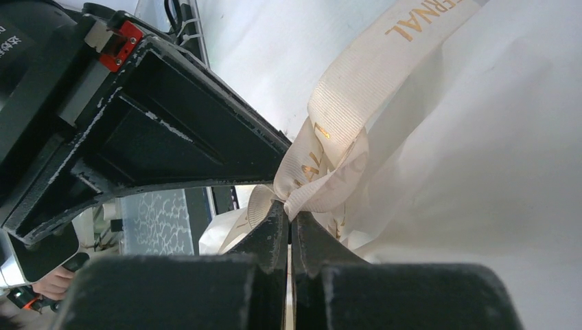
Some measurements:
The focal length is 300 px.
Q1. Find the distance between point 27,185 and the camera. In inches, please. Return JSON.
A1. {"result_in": 4.5}

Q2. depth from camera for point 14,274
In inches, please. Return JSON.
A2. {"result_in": 6.0}

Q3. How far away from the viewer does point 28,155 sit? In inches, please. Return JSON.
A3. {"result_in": 4.4}

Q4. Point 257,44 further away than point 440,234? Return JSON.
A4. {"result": true}

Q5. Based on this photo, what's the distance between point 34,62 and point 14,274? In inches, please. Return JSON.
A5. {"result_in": 4.7}

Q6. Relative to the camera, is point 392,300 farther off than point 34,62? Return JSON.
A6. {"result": false}

